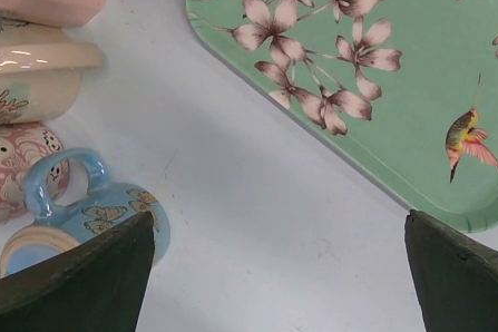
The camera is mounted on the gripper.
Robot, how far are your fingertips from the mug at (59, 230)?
about 0.212 metres
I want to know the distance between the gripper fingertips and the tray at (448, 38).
about 0.236 metres
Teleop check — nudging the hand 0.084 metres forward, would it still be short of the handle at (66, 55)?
yes
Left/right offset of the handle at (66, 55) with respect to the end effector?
left: 0.155 metres
